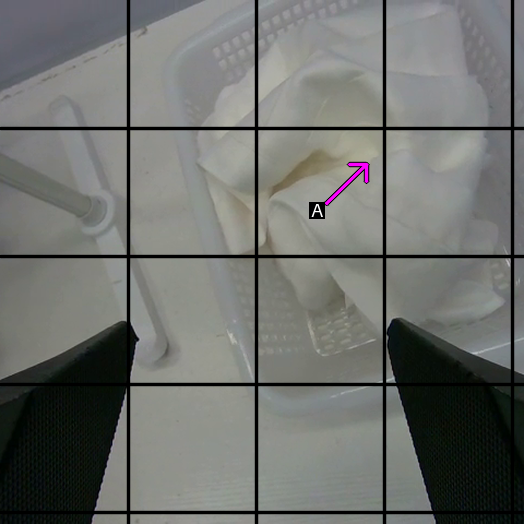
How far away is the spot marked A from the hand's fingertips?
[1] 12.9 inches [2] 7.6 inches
2
